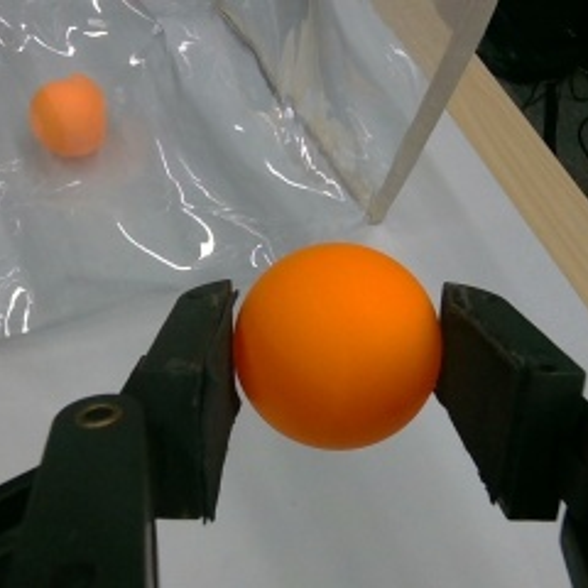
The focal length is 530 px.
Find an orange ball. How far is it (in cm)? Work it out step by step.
Location: (67, 104)
Opposite edges: (68, 77), (68, 155)
Size in pixels = 155 - 77 = 78 px
Physical size ≈ 4.1 cm
Depth = focal length · physical size / size in pixels = 530 · 4.1 / 78 = 27.9 cm
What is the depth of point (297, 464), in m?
0.258
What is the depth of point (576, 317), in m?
0.343
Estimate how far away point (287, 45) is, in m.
0.386
